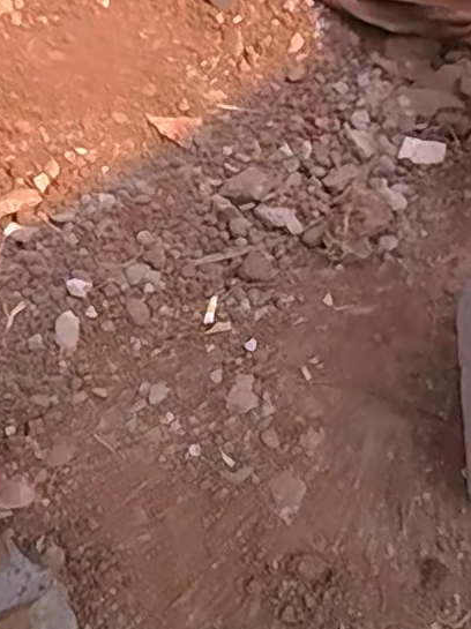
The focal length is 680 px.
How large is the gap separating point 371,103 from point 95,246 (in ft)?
1.44

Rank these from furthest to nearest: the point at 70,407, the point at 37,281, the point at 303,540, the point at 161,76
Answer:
the point at 161,76 > the point at 37,281 > the point at 70,407 > the point at 303,540

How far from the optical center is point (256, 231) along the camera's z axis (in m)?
0.85

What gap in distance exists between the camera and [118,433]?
2.367 feet

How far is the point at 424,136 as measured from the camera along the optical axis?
3.079ft

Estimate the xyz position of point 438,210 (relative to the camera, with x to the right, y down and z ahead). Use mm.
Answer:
(259, -135, 885)

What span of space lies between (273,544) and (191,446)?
5.15 inches

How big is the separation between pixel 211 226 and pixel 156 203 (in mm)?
81

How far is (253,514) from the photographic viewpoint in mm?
649

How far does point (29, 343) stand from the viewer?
79.0cm

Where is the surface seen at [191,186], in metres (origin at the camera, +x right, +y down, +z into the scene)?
(-0.059, -0.167, 0.879)

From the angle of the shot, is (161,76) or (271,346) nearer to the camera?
(271,346)

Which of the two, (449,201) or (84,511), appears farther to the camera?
(449,201)

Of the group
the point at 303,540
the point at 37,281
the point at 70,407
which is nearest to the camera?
the point at 303,540

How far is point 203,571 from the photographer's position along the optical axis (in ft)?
2.08

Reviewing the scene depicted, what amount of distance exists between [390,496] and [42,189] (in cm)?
56.1

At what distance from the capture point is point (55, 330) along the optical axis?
2.598 ft

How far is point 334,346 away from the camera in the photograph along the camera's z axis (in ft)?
2.45

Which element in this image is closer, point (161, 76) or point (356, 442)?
point (356, 442)

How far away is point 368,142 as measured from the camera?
0.93 meters

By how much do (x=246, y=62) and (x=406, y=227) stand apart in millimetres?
342

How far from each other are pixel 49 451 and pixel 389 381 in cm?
36.3

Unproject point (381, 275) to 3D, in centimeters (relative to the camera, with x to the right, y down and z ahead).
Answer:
(17.2, -4.8, 81.6)
